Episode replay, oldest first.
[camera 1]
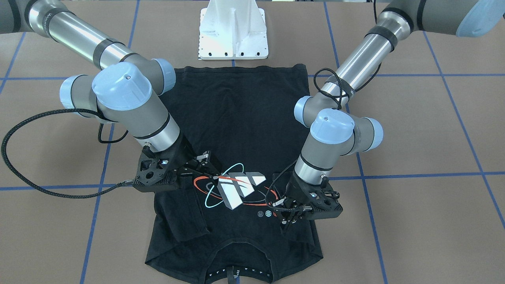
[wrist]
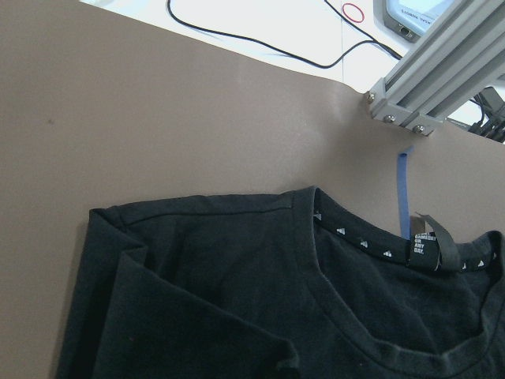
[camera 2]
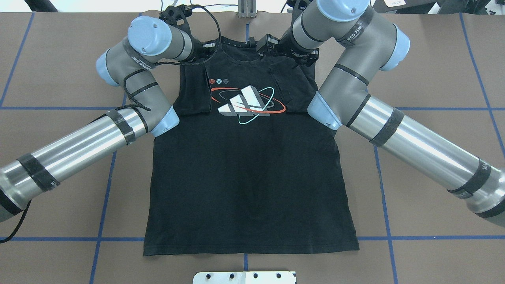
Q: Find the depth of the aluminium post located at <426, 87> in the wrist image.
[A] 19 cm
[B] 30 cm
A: B
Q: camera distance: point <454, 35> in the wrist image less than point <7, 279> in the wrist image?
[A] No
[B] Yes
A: A
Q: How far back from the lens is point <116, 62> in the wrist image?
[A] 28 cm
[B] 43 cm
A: A
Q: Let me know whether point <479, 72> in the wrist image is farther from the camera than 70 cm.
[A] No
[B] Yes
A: A
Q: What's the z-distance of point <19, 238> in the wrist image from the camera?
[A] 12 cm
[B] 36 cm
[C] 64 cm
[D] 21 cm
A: D
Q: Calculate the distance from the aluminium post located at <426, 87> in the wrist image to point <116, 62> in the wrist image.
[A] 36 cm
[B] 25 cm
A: B
